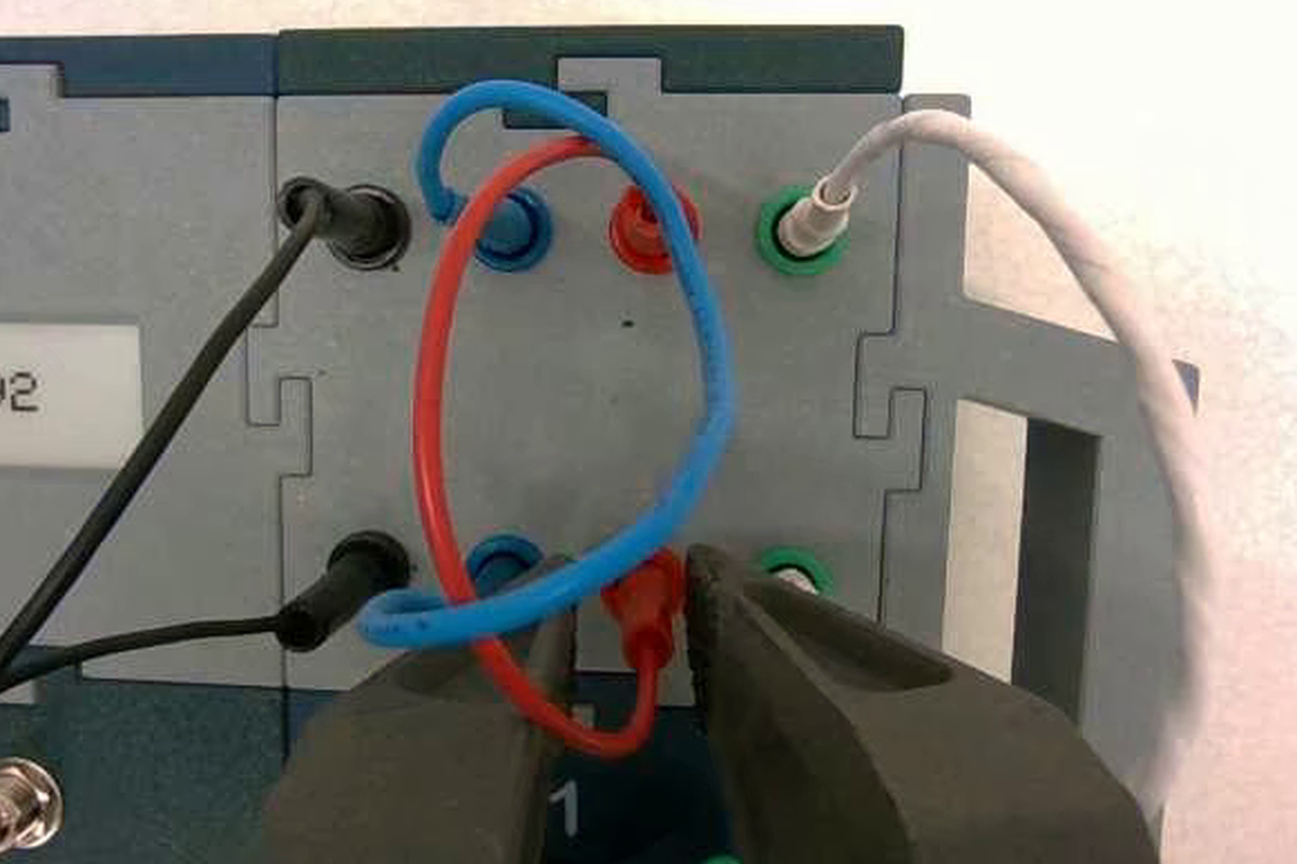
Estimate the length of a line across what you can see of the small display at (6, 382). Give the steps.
Actual span ~ 2.4 cm
Edges: (5, 464), (7, 324)
Span in the image = sqrt((7 - 5)**2 + (464 - 324)**2) = 140 px
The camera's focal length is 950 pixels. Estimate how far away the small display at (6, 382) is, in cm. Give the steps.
Distance from the camera = focal length * actual span / span in the image = 950 * 2.4 / 140 = 16.3 cm
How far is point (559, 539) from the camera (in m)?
0.16
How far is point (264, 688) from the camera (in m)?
0.16
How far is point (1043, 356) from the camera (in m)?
0.15
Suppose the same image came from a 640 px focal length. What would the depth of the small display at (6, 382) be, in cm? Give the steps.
Distance from the camera = focal length * actual span / span in the image = 640 * 2.4 / 140 = 11.0 cm
